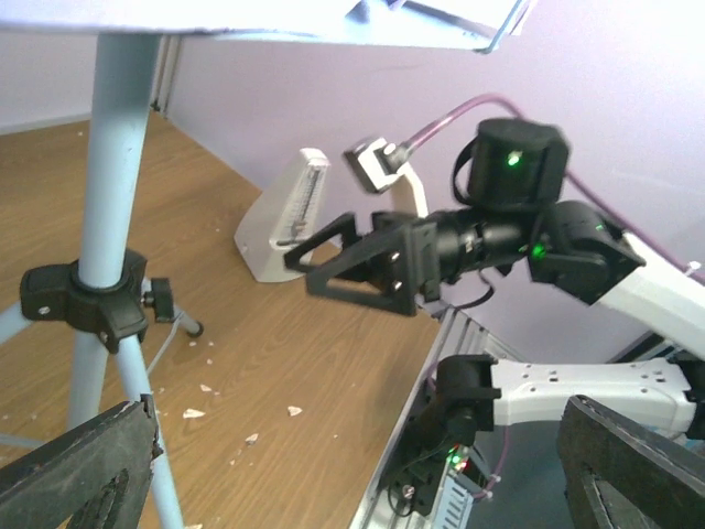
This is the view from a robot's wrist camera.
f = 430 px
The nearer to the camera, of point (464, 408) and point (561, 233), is point (561, 233).
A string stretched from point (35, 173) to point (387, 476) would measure 0.626 m.
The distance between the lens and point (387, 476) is 0.521 m.
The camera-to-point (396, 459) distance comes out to 0.543 m.
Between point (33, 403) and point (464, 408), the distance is 0.437 m.
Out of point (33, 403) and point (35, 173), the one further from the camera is point (35, 173).
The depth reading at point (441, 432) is 0.518 m.
